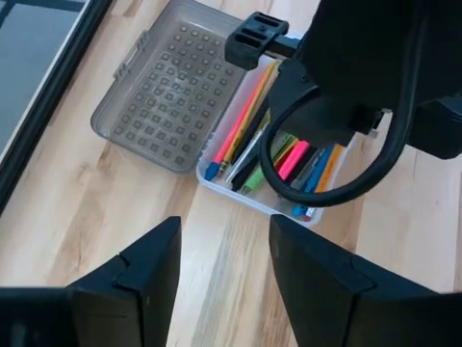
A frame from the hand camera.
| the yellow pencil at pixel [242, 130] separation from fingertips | 26.5 centimetres |
